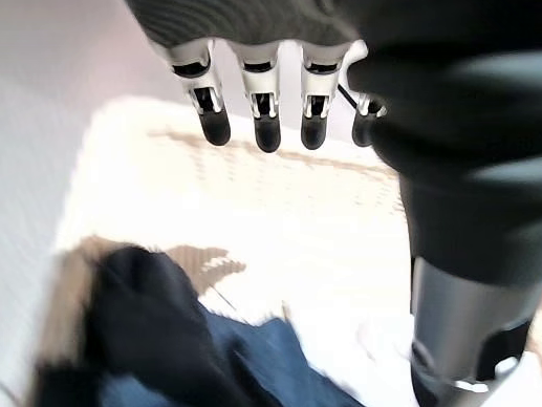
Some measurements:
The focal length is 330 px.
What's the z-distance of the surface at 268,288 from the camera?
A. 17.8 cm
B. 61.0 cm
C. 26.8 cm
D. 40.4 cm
C
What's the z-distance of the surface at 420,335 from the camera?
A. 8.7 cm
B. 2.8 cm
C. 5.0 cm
A
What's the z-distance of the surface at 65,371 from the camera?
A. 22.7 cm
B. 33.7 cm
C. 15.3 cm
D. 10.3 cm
C
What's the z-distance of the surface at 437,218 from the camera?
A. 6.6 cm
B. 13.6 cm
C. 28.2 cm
A
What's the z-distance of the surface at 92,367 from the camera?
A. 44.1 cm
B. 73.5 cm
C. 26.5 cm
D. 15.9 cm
D
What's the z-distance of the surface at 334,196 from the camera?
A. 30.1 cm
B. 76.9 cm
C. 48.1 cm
A
